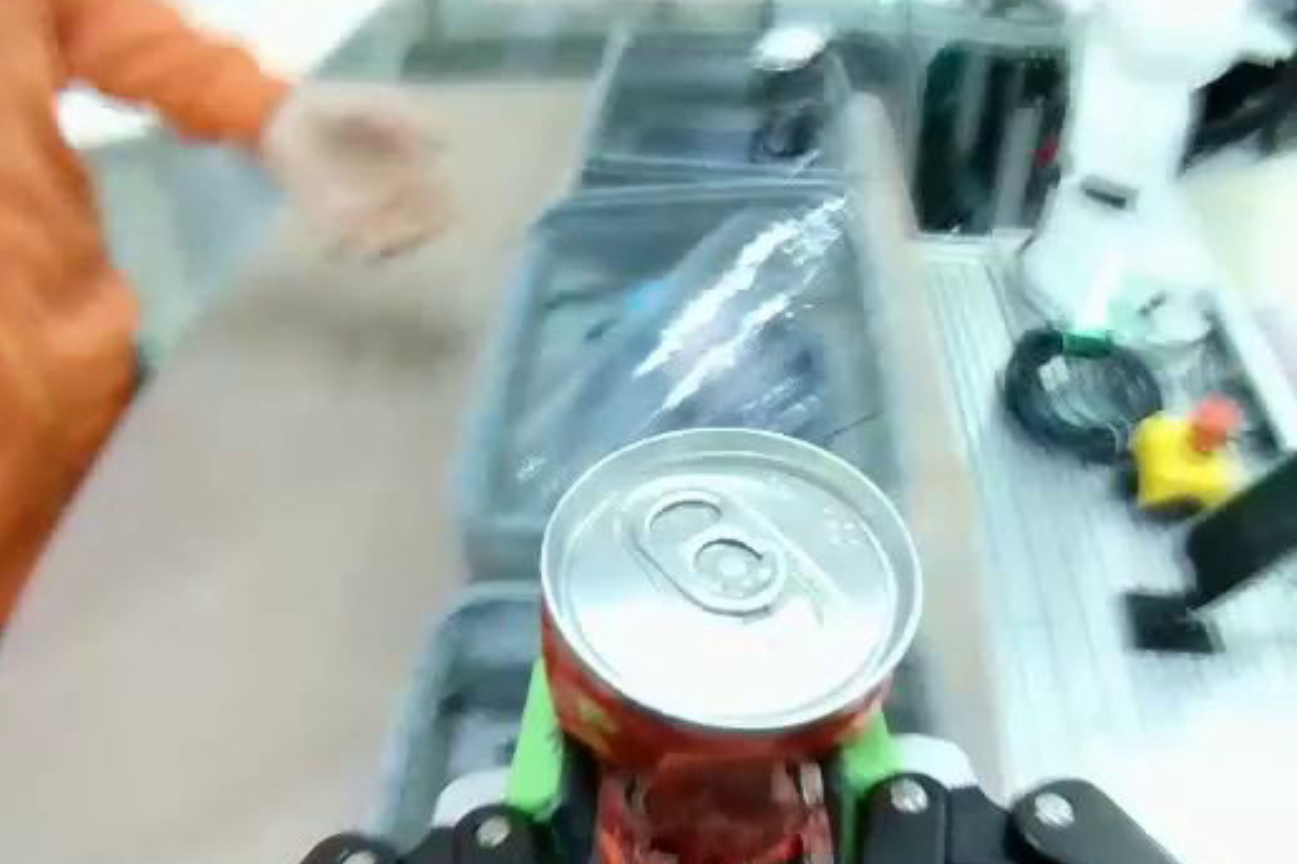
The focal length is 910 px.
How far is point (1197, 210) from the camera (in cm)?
94.4
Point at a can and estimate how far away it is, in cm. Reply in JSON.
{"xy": [726, 570], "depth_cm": 11.2}
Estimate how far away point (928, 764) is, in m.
0.109
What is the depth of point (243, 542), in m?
0.515
